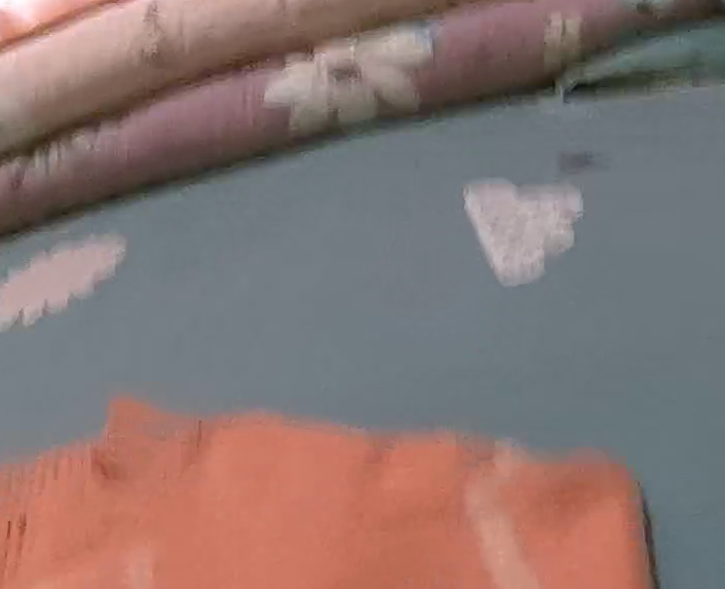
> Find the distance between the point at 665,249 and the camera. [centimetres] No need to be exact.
38 centimetres.
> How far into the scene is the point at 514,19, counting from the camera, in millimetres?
714 millimetres.
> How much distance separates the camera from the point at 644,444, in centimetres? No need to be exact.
26 centimetres.
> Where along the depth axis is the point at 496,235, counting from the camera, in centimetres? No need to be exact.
44 centimetres.
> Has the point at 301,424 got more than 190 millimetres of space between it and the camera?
Yep.
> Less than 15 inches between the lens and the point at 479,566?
Yep.
